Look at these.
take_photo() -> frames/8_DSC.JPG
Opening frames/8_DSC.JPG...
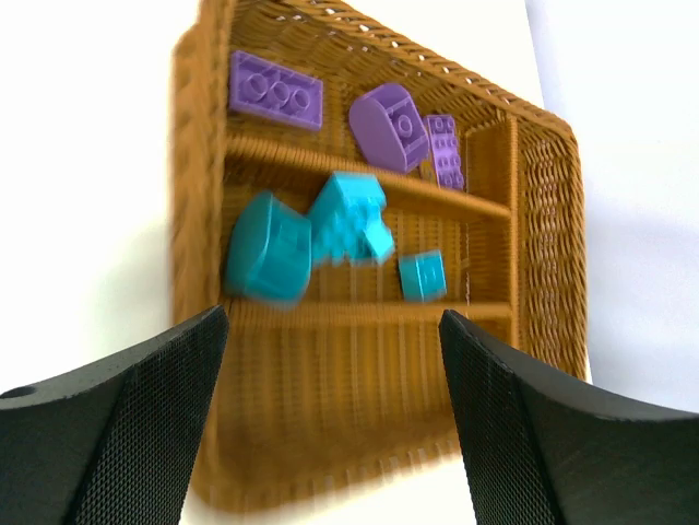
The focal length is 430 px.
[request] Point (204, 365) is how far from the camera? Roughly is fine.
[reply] It's about 131 millimetres away.
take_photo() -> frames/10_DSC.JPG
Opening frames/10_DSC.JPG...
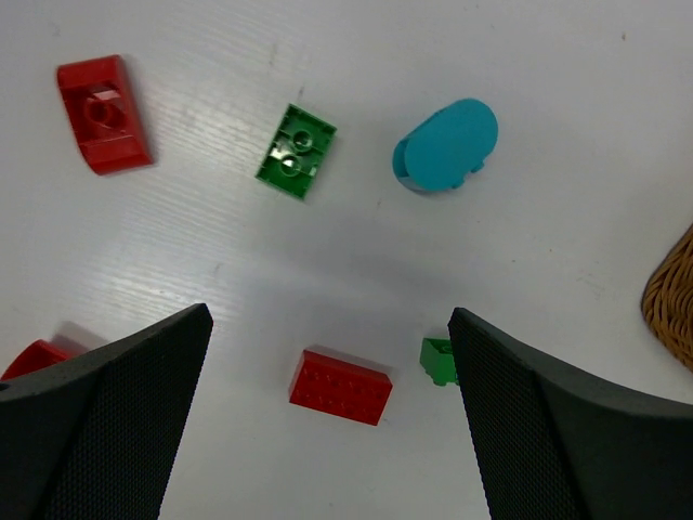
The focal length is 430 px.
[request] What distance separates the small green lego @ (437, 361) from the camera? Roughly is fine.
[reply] The depth is 274 millimetres.
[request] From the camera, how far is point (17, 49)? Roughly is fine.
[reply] Roughly 236 millimetres.
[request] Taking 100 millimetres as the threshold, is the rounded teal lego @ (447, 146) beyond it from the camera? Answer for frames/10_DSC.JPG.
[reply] Yes
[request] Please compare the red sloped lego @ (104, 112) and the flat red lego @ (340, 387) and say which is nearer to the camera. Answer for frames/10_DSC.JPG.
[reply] Should be the red sloped lego.
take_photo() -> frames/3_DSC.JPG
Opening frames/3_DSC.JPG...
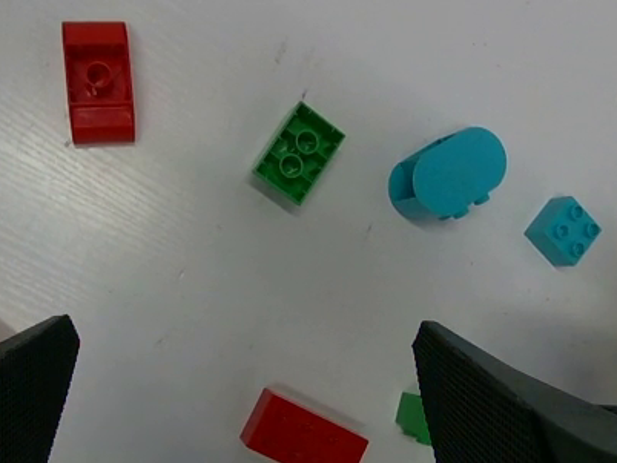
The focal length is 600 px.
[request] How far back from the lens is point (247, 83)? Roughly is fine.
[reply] Looks like 337 millimetres.
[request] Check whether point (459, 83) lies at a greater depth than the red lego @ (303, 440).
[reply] Yes
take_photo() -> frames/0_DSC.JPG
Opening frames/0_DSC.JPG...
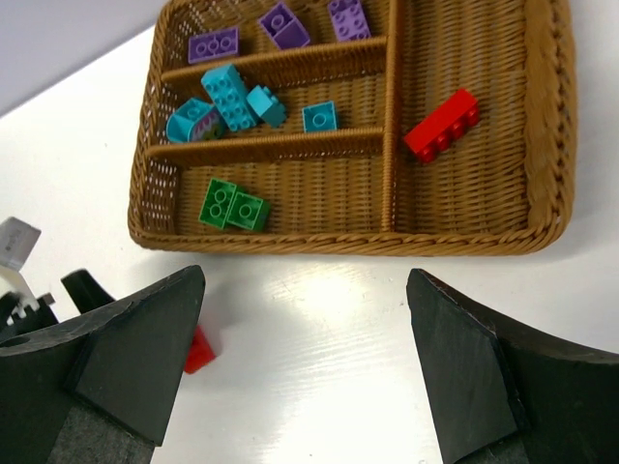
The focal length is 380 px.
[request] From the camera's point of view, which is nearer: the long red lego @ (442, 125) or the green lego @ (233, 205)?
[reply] It's the long red lego.
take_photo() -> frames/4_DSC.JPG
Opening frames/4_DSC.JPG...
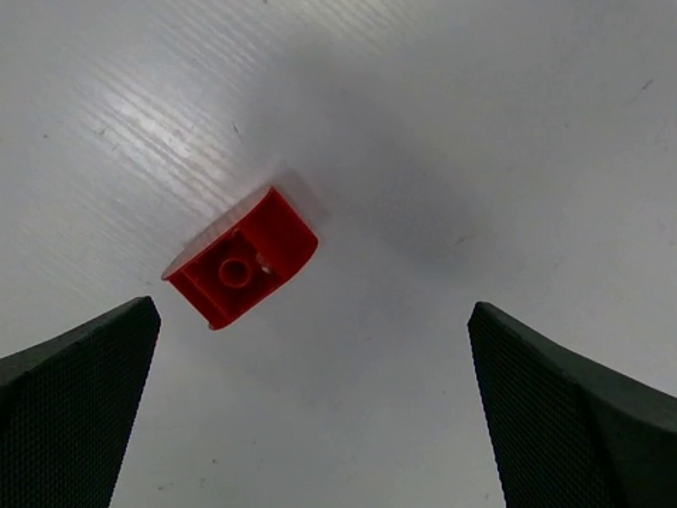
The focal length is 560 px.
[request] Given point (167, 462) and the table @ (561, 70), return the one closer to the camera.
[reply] The table @ (561, 70) is closest.
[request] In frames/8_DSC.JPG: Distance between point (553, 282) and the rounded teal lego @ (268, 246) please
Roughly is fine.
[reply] About 337 millimetres.
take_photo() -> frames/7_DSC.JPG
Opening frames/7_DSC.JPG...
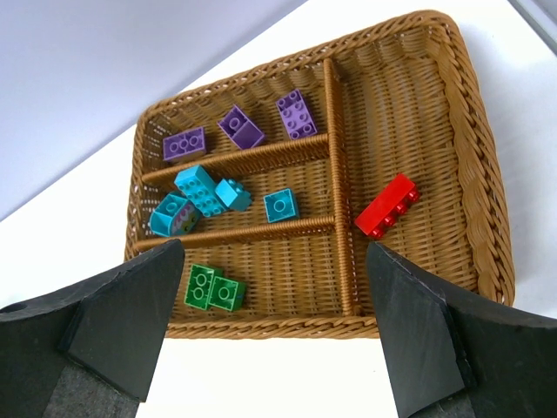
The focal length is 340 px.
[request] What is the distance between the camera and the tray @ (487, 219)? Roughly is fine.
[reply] Roughly 264 millimetres from the viewpoint.
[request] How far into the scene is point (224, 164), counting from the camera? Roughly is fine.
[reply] It's 396 millimetres away.
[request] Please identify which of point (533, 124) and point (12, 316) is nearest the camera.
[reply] Point (12, 316) is nearer.
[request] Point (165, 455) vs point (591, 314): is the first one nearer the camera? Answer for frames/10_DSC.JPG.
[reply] Yes
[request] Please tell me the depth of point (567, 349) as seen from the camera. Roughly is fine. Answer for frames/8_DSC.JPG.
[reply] Close to 425 millimetres.
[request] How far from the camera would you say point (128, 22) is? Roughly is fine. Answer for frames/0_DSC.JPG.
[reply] 509 millimetres or so.
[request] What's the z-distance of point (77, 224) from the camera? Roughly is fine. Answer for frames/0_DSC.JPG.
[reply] Estimated at 501 millimetres.
